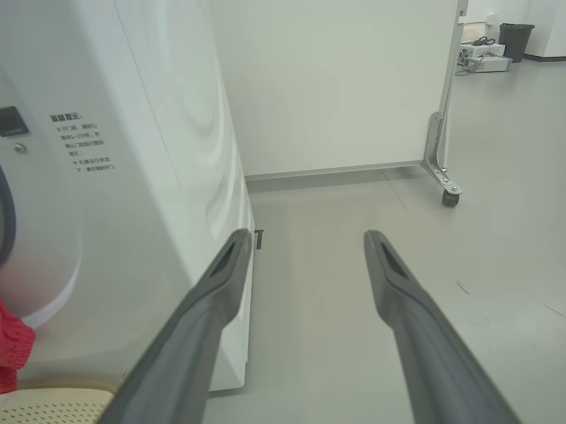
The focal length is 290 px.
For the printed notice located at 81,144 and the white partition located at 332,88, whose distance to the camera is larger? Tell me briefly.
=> Probably the white partition.
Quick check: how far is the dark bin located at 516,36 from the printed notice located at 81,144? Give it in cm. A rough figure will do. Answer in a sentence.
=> It comes to 438 centimetres.
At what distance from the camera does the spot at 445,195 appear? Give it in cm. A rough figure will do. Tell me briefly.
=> Somewhere near 88 centimetres.
